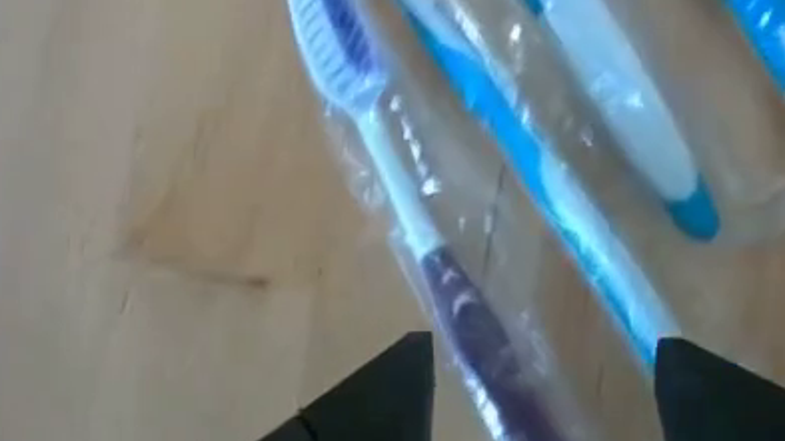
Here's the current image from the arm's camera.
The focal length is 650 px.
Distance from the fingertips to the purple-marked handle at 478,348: 2.4 cm.
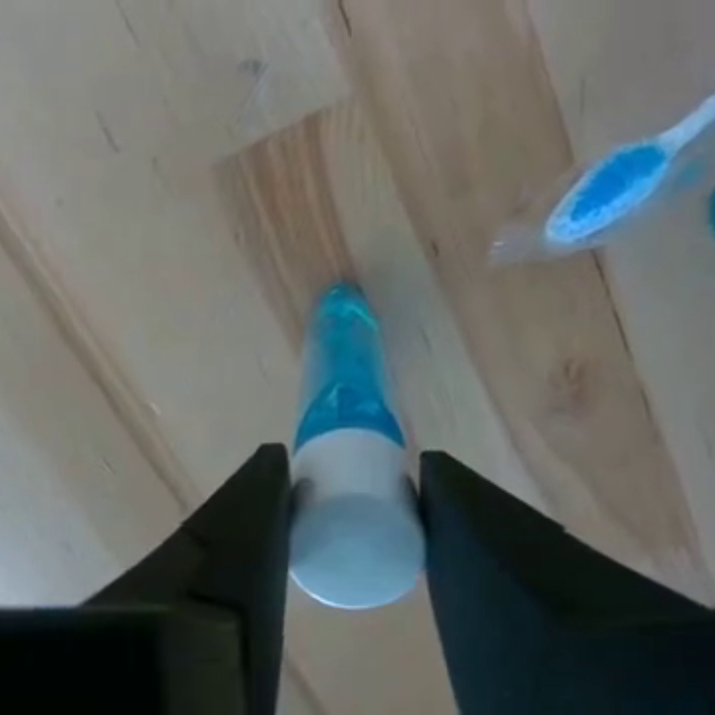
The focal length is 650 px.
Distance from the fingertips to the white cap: 1.8 cm.
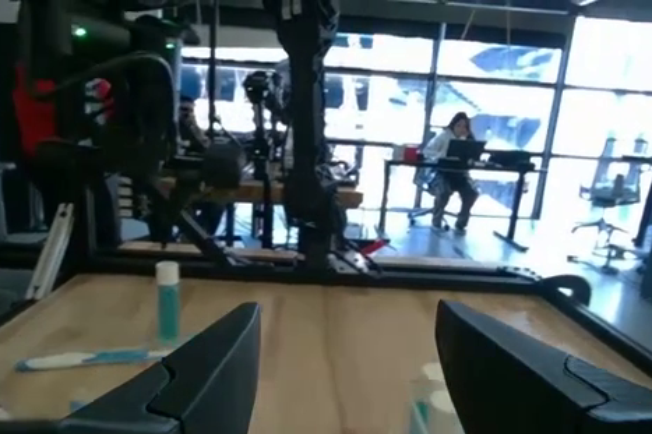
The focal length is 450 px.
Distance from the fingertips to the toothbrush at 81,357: 42.4 cm.
